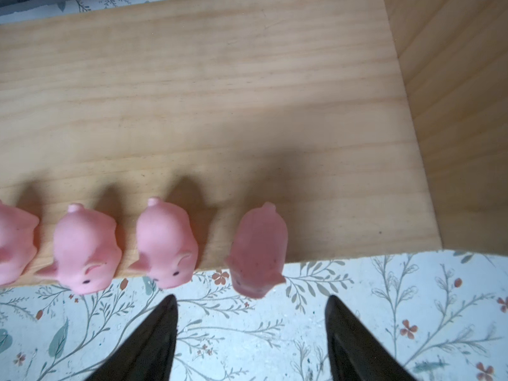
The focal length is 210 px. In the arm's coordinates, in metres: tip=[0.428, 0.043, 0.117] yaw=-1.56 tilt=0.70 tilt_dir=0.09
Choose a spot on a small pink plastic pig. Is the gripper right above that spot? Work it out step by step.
Small pink plastic pig: pixel (257, 254)
Spot straight below the gripper: (251, 297)
Gap right in the picture ≈ 0.003 m
Gap up in the picture ≈ 0.020 m
Picture right, in the arm's axes = (cos(yaw), sin(yaw)) = (cos(-1.56), sin(-1.56)) = (0.011, -1.000)
Picture up, in the arm's axes = (-sin(yaw), cos(yaw)) = (1.000, 0.011)
Move = gap right · picture right + gap up · picture up = 0.003 · (0.011, -1.000) + 0.020 · (1.000, 0.011) = (0.020, -0.003) m
Target = tip + move = (0.428, 0.043) + (0.020, -0.003) = (0.448, 0.040) m
Distance to move = √(0.020² + (-0.003)²) = 0.02022 m
Lined up (within 0.02 m)? 0.02022 ≥ 0.02, so no
